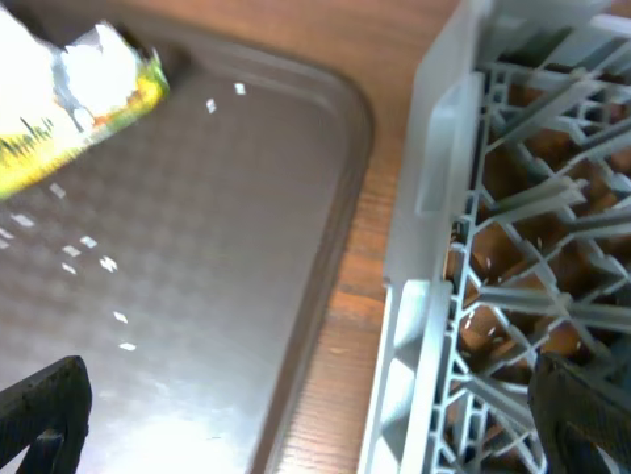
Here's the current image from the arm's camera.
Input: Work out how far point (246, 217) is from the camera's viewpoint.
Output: Looking through the camera, point (246, 217) is about 280 millimetres away.
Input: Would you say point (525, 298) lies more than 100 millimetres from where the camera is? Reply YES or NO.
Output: YES.
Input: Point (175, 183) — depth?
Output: The distance between the camera and point (175, 183) comes out to 281 millimetres.
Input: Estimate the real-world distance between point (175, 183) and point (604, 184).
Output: In the real scene, point (175, 183) and point (604, 184) are separated by 279 millimetres, point to point.
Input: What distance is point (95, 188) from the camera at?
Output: In camera coordinates, point (95, 188) has a depth of 279 millimetres.
